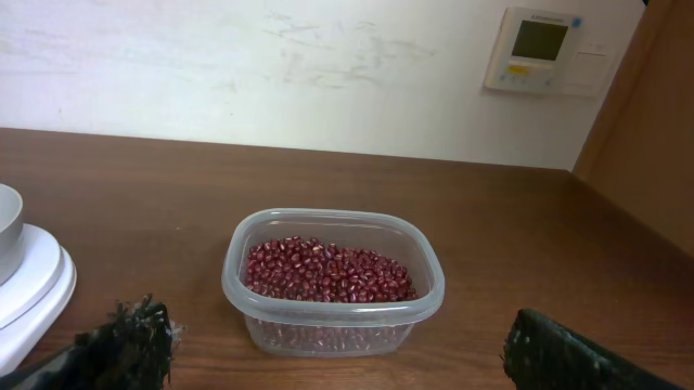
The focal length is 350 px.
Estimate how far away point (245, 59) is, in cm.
53.8
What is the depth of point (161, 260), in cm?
34.3
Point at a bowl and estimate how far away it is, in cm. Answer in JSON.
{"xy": [297, 328], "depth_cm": 24.0}
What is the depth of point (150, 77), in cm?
53.7
